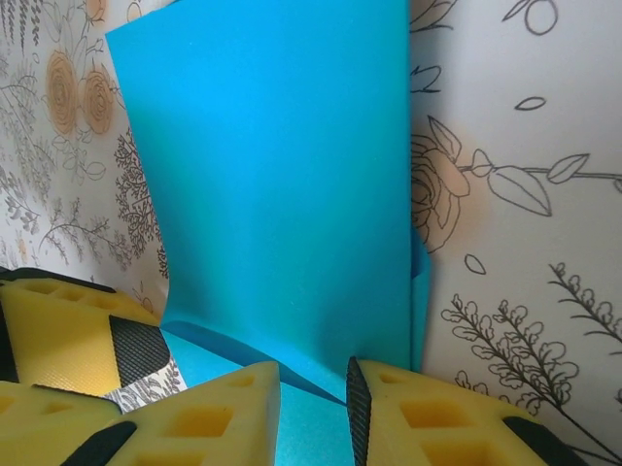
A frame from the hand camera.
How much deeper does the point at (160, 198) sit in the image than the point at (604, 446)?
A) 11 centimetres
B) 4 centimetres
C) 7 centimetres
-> C)
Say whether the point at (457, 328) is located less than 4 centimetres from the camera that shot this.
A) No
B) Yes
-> A)
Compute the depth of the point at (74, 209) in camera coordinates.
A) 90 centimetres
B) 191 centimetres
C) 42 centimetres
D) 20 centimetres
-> D)
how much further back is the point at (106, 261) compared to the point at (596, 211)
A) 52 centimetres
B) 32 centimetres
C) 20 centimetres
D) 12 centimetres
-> D)
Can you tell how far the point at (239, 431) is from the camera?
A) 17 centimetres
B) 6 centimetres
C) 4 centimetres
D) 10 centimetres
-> B)
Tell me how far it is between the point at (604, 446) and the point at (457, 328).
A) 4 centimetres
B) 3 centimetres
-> B)
